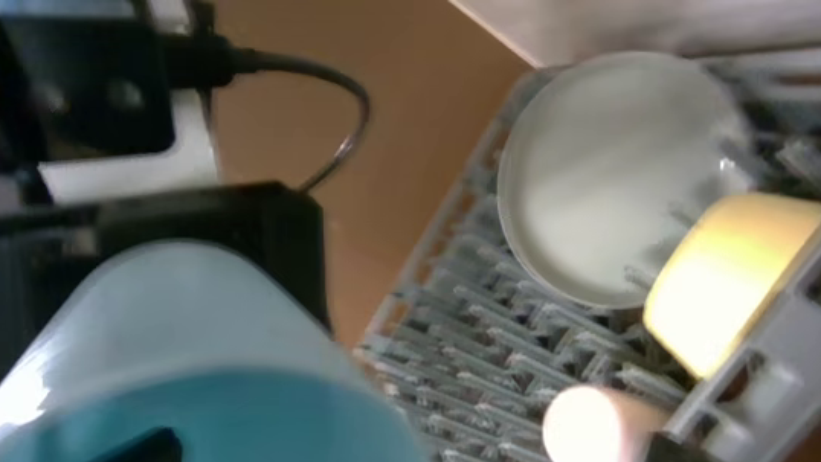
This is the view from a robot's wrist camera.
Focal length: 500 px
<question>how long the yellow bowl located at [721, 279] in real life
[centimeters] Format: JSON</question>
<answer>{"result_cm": 10.1}</answer>
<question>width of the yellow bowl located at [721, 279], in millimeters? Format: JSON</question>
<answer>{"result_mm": 51}</answer>
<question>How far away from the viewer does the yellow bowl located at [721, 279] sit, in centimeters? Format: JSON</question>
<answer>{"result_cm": 25.2}</answer>
